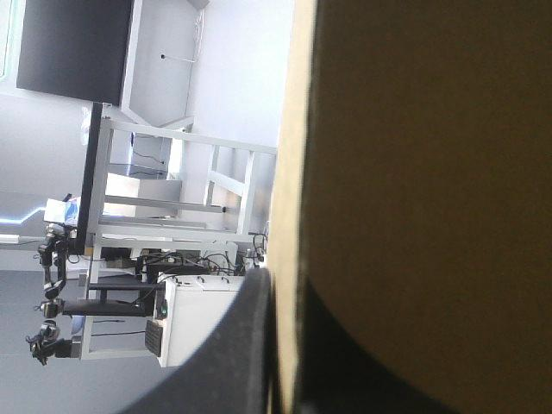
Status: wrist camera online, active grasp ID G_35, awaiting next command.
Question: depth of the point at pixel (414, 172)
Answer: 0.3 ft

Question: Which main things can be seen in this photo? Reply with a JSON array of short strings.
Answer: ["large brown surface", "white frame", "dark flat panel", "black robot arm", "white cabinet", "cables"]

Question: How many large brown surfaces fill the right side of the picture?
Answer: One

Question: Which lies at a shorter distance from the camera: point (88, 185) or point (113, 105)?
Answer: Point (88, 185)

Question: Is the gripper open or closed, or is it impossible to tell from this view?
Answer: Impossible to tell

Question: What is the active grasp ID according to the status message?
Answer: G_35

